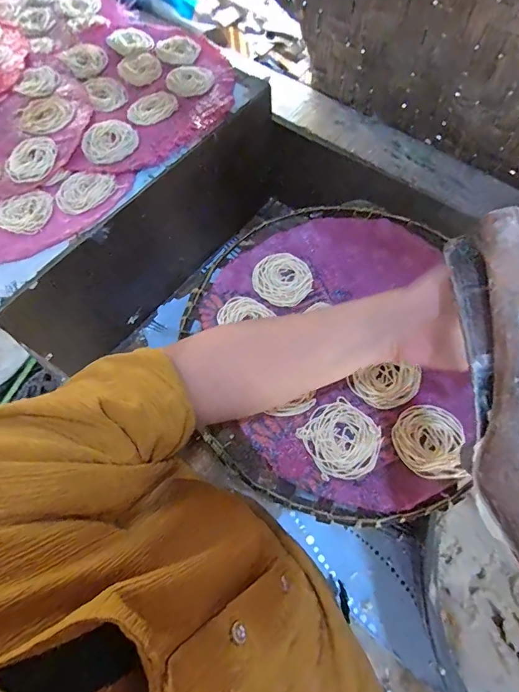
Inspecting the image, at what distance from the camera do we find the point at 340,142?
0.74m

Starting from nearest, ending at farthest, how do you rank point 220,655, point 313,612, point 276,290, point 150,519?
point 220,655 < point 150,519 < point 313,612 < point 276,290

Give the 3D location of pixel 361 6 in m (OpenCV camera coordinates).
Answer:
(0.167, -0.554, 0.625)

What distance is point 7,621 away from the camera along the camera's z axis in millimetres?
173

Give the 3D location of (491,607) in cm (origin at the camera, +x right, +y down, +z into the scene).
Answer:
(29.7, 33.3, 51.5)

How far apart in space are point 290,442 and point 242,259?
0.785 ft

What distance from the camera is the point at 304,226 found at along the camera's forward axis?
0.53m

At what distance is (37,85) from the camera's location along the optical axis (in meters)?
0.59

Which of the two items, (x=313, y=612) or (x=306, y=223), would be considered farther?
(x=306, y=223)

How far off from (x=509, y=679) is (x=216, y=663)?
42.6cm

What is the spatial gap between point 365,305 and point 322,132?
1.890 ft

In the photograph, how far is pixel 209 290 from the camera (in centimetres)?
49.1

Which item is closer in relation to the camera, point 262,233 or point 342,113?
point 262,233

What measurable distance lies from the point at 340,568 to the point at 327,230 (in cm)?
46.0

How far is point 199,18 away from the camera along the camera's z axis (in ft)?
2.98

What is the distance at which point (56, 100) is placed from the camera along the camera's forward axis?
0.58m

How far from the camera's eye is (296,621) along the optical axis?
28.3cm

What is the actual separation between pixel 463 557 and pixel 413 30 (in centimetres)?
77.2

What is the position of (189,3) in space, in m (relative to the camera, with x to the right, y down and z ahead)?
(-0.164, -0.814, 0.914)

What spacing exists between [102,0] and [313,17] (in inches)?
15.53

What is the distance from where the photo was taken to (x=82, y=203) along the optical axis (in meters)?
0.52

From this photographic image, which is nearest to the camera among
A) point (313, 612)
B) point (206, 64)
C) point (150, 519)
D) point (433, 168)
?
point (150, 519)
